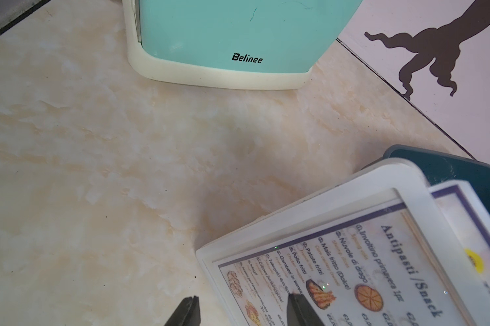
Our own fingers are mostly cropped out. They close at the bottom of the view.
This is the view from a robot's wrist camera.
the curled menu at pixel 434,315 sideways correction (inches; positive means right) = +3.7
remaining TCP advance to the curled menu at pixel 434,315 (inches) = 0.3
